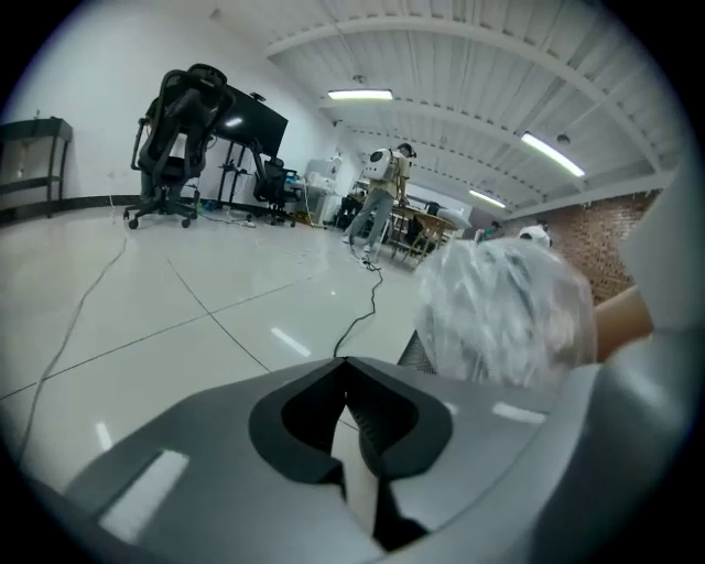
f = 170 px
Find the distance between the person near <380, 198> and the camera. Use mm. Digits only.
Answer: 2090
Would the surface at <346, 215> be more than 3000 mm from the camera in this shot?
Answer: yep
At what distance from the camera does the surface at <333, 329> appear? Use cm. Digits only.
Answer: 50.3
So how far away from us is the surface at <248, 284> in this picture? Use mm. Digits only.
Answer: 568
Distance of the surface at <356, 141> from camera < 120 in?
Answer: nope
